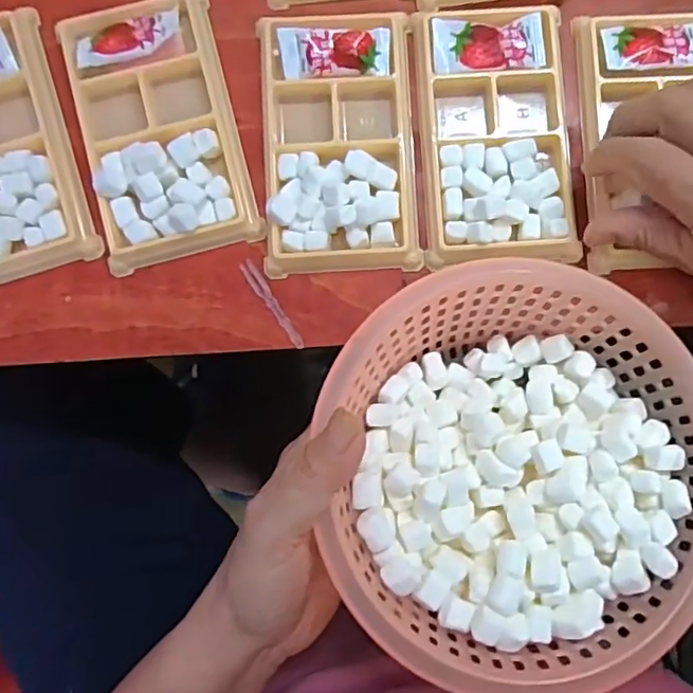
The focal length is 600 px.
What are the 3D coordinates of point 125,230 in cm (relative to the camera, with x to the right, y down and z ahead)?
(-10.7, -5.9, 31.7)

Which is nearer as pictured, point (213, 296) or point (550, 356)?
point (550, 356)

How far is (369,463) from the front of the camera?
0.271m

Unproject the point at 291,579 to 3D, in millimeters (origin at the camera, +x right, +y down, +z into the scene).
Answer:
(-19, 90, 242)

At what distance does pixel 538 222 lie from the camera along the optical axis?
298 mm

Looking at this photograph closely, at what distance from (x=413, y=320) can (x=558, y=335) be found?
7.7 centimetres

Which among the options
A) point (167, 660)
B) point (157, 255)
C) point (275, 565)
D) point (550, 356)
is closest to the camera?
point (275, 565)

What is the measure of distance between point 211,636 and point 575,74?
320 mm

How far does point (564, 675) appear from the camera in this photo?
228 millimetres

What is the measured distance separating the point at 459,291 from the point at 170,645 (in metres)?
0.190

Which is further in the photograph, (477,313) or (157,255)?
(157,255)

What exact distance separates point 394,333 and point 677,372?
12.6cm

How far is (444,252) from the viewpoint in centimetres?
30.2

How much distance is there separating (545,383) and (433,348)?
0.058 meters

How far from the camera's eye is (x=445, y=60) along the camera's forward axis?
30.8 centimetres

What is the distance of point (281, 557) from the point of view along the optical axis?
0.763ft

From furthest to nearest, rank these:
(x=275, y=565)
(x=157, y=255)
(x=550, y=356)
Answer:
(x=157, y=255), (x=550, y=356), (x=275, y=565)

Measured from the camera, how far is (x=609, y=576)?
24.7 centimetres

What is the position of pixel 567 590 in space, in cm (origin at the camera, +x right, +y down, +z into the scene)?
(9.7, 10.4, 25.2)

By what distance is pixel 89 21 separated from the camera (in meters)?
0.330

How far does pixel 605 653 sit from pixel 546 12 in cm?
30.6

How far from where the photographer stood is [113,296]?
0.327m

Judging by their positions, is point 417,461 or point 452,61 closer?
point 417,461
